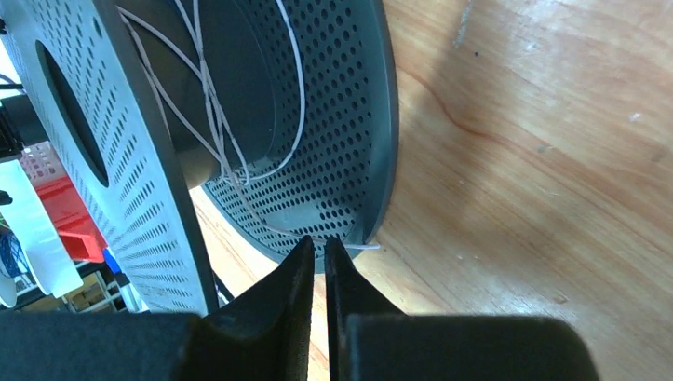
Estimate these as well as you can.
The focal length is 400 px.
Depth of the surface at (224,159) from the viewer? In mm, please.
150 mm
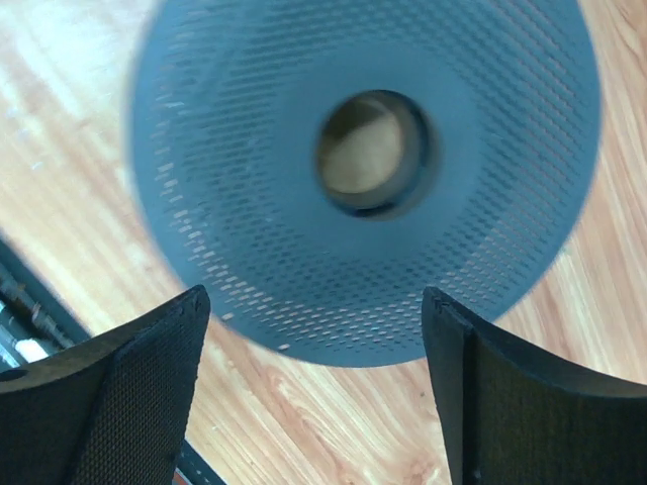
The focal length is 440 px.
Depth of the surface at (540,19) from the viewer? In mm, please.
169 mm
